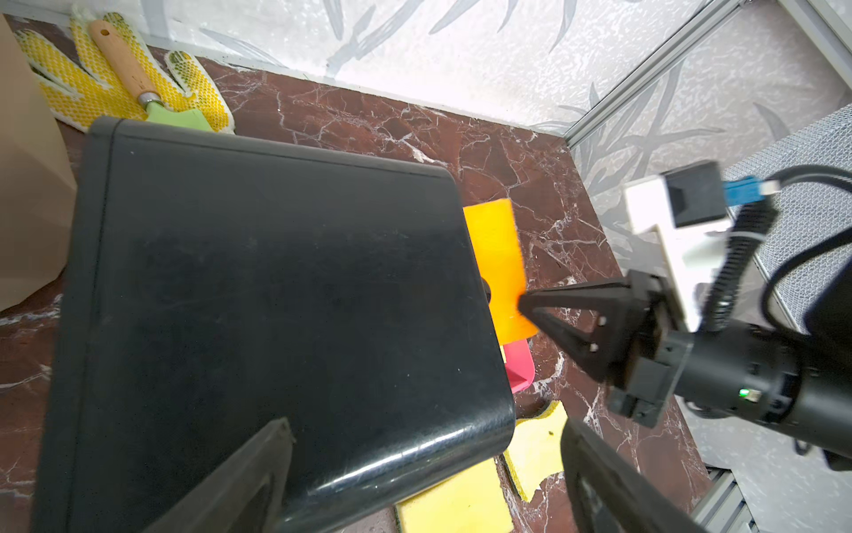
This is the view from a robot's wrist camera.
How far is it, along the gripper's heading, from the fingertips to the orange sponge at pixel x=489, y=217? roughly 18.6 cm
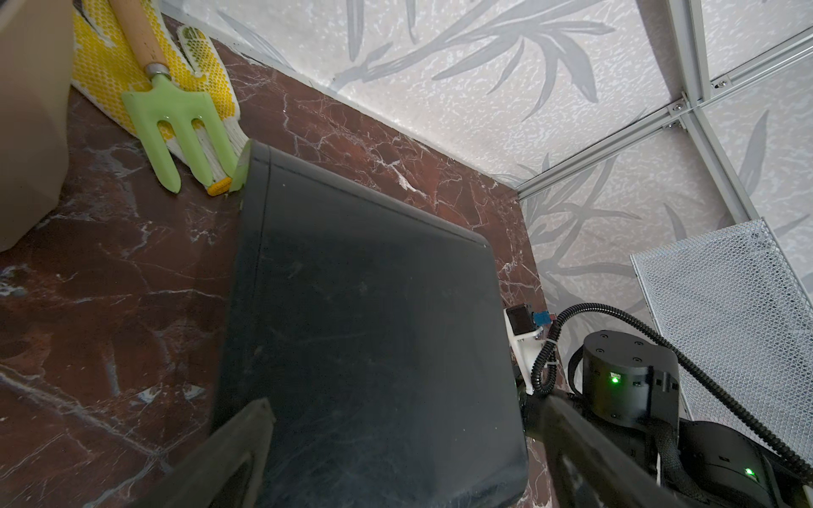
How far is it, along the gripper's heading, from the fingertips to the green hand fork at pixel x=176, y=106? roughly 23.8 cm
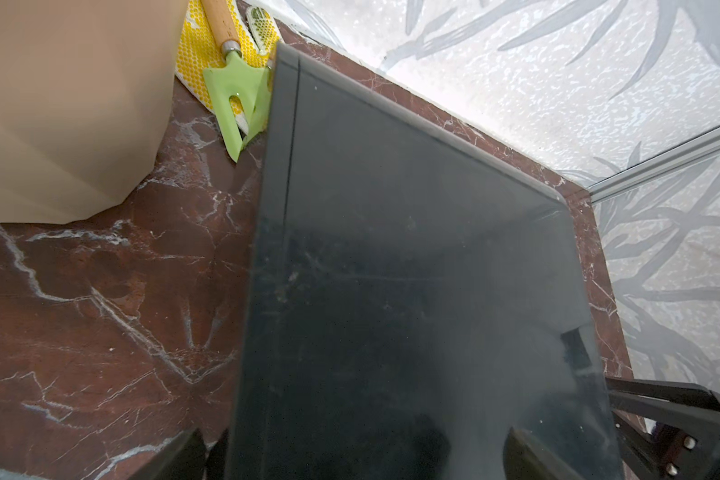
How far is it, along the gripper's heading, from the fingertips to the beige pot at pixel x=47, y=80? roughly 5.8 cm
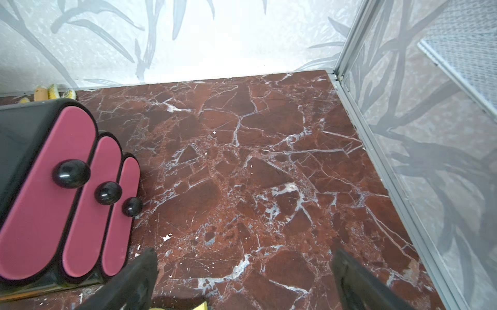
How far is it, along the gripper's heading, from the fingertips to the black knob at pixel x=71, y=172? roughly 9.3 cm
